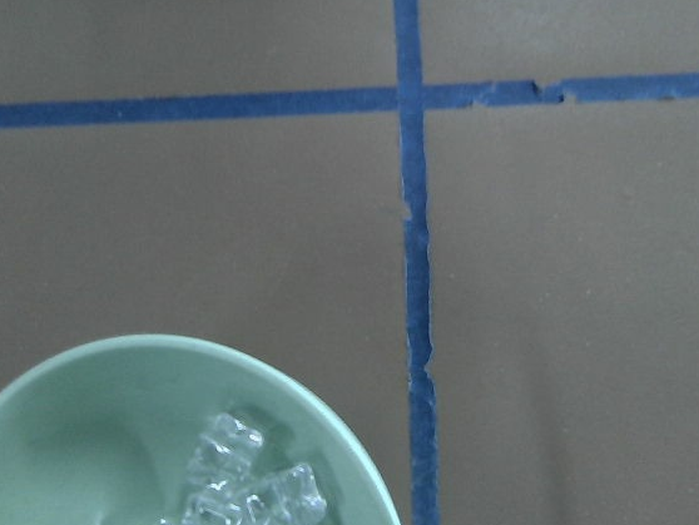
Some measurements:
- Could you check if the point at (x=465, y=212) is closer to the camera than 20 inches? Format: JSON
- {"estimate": true}
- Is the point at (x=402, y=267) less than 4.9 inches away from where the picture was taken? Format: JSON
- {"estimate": false}
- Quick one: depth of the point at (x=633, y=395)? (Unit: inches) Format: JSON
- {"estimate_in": 8.3}
